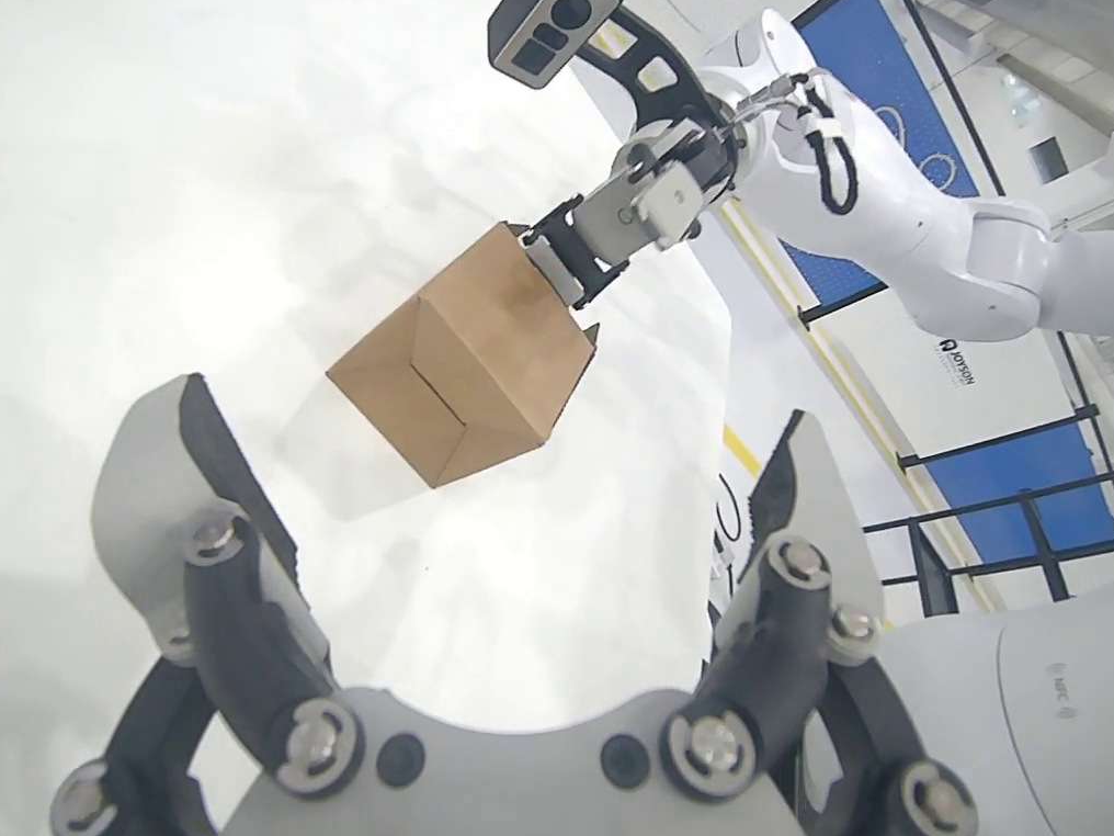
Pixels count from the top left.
Query: What width must the gripper clear to close on the cardboard at (466, 380)?
Result: 11.1 cm or so.
Query: How much distance separates the camera from the cardboard at (466, 380)?
Result: I'd estimate 22.0 cm.
